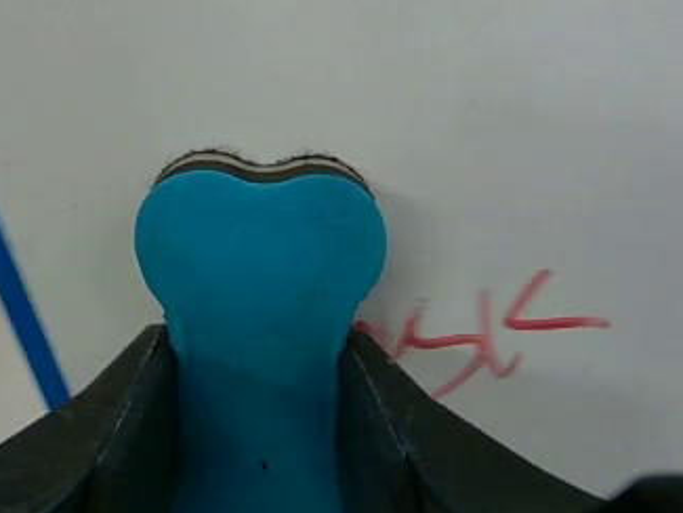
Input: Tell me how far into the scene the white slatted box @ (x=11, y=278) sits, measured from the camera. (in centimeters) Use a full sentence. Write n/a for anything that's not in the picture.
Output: n/a
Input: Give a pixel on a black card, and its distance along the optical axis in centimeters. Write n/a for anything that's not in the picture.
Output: n/a
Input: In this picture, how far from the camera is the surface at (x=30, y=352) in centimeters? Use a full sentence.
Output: In this image, the depth of the surface at (x=30, y=352) is roughly 22.9cm.
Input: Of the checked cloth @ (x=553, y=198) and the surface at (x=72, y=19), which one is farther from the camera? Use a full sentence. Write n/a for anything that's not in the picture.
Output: n/a
